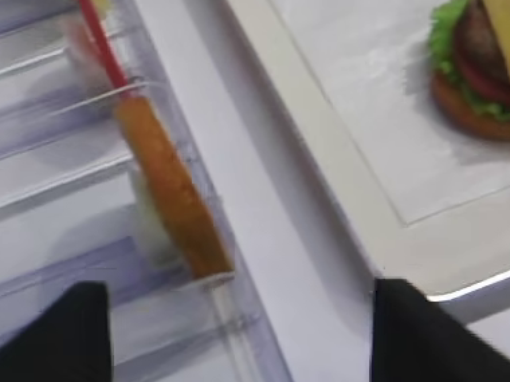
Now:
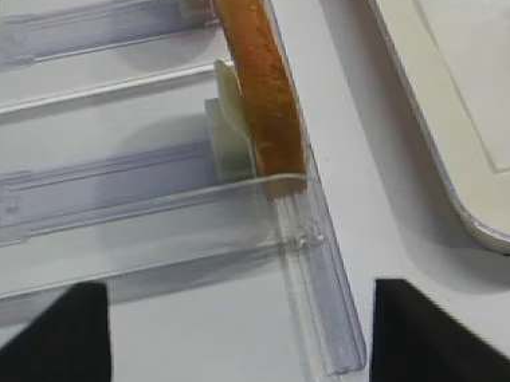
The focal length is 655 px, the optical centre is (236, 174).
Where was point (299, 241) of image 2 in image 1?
[238, 322]
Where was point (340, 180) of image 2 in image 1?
[266, 254]
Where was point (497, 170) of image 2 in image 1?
[405, 224]
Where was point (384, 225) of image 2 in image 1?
[313, 293]
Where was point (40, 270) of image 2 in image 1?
out of view
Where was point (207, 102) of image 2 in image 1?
[130, 206]
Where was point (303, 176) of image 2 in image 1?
[232, 271]
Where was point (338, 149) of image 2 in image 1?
[260, 223]
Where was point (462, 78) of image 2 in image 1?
[361, 137]
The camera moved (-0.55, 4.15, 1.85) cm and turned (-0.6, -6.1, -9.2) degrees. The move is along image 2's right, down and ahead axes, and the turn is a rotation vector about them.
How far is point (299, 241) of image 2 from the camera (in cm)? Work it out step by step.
Match in image 1: (238, 322)
Lens distortion: small
Corrected for the turn = (238, 322) rotated by (0.6, 6.1, 9.2) degrees = (284, 319)
Parallax in y = 319 - 241 = 78 px
Pixels from centre = 319 - 174 = 145 px
Depth = (focal length * move down - pixels from centre * move ahead) / parallax = (655 * 4.15 - 145 * 1.85) / 78 = (2718.25 - 268.25) / 78 = 2450 / 78 = 31.4 cm
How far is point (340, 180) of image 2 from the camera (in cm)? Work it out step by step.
Match in image 1: (266, 254)
Lens distortion: small
Corrected for the turn = (266, 254) rotated by (0.6, 6.1, 9.2) degrees = (323, 257)
Parallax in y = 257 - 180 = 77 px
Pixels from centre = 257 - 174 = 83 px
Depth = (focal length * move down - pixels from centre * move ahead) / parallax = (655 * 4.15 - 83 * 1.85) / 77 = (2718.25 - 153.55) / 77 = 2564.7 / 77 = 33.3 cm
